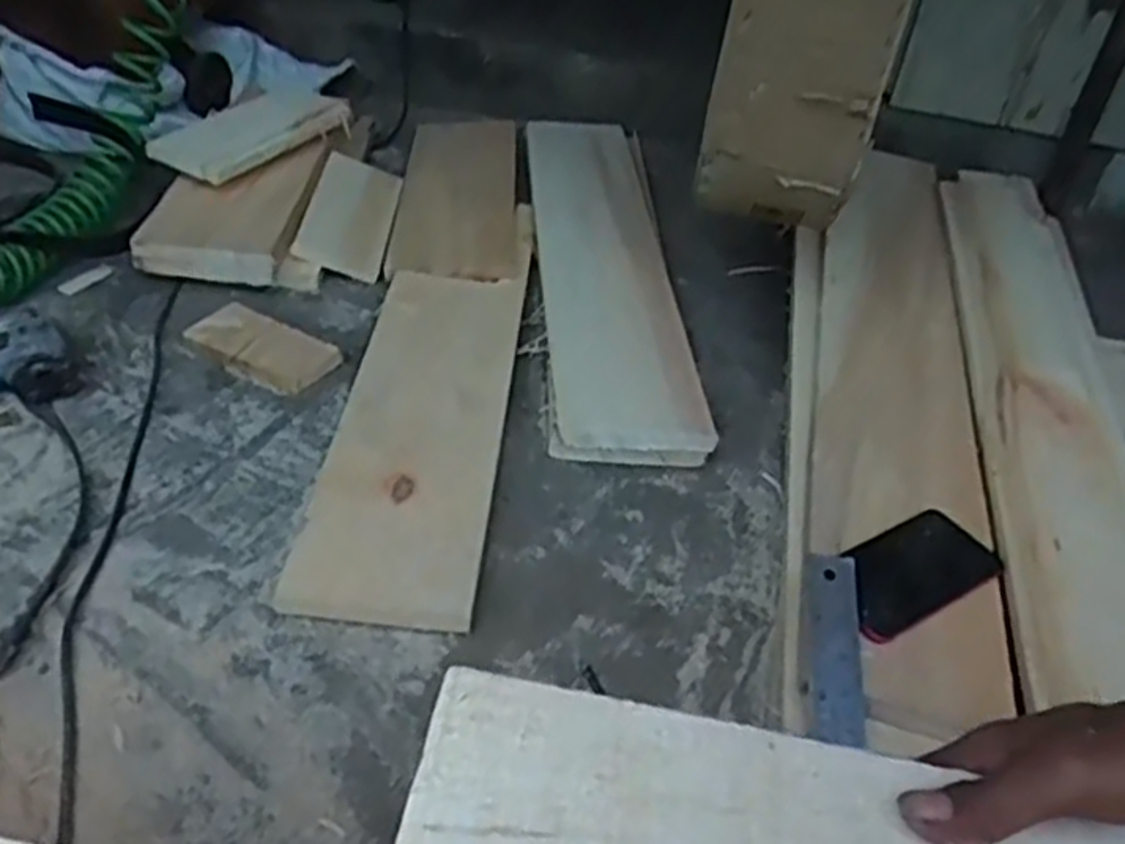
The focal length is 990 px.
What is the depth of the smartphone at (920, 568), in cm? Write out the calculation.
Edges: (861, 634), (995, 553)
True size parallel to the image plane ≈ 12.1 cm
Apparent size = √((995 − 861)² + (634 − 553)²) = 157 px
Depth = focal length × true size ÷ apparent size = 990 × 12.1 ÷ 157 = 76.3 cm
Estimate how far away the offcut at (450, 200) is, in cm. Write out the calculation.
Edges: (450, 123), (450, 277)
True size parallel to the image plane ≈ 18.9 cm
Apparent size = 277 − 123 = 154 px
Depth = focal length × true size ÷ apparent size = 990 × 18.9 ÷ 154 = 121.5 cm
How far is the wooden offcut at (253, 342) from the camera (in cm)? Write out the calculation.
Edges: (198, 321), (323, 377)
True size parallel to the image plane ≈ 13.7 cm
Apparent size = √((323 − 198)² + (377 − 321)²) = 137 px
Depth = focal length × true size ÷ apparent size = 990 × 13.7 ÷ 137 = 99.0 cm
